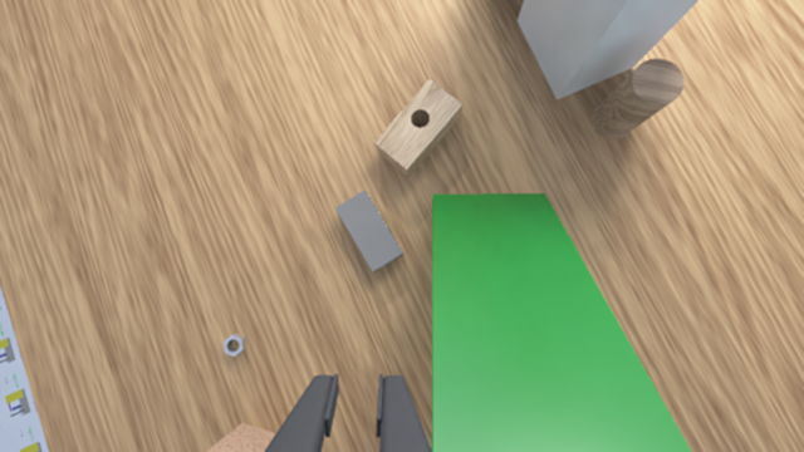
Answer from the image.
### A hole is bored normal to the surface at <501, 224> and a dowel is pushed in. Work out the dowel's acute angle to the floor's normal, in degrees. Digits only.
52

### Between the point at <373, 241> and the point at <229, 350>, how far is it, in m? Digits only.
0.16

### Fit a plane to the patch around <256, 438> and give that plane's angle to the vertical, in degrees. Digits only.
0

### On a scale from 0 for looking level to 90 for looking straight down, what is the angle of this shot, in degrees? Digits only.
82

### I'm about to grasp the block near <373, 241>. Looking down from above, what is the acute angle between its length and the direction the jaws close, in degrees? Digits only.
58

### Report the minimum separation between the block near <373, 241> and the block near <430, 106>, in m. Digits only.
0.03

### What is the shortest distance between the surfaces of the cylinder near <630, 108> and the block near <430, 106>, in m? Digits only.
0.11

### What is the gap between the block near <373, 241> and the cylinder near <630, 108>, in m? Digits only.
0.20

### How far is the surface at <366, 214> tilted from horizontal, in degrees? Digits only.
0

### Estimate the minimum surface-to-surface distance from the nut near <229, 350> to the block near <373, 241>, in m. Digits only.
0.13

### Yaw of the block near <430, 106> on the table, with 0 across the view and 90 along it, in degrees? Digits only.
49

